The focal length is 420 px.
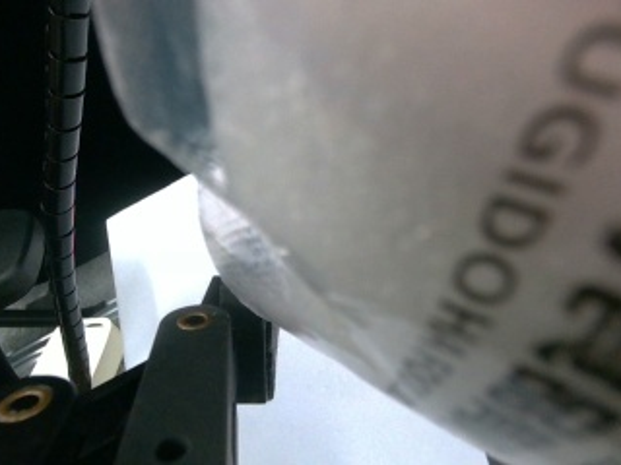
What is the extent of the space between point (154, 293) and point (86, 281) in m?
1.19

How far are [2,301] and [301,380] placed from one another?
18.1 centimetres

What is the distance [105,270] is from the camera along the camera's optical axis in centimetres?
134.4

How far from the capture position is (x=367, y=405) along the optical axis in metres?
0.22

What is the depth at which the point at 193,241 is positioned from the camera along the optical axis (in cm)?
33.8

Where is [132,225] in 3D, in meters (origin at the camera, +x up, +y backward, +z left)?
(0.006, -0.377, 0.160)

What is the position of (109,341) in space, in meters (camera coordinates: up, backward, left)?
(-0.292, -1.112, 0.536)

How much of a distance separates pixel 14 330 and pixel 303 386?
1.35m

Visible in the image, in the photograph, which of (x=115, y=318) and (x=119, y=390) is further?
(x=115, y=318)

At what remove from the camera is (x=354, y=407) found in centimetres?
21.7

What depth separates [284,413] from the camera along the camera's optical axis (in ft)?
0.74

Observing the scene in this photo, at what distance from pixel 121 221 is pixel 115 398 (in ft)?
1.12

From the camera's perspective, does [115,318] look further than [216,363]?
Yes

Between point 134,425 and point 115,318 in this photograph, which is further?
point 115,318

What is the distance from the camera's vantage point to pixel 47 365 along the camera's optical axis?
106.7 centimetres

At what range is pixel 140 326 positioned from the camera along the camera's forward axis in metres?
0.30

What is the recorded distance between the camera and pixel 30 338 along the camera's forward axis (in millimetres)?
1239

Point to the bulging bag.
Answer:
[478,194]
